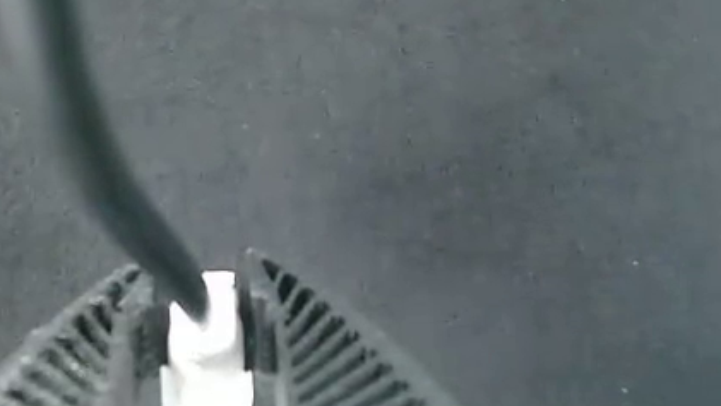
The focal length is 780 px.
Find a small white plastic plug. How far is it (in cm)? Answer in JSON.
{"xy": [208, 377], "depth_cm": 12.2}
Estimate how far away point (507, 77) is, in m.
0.251
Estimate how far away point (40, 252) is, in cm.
22.8
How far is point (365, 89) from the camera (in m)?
0.246
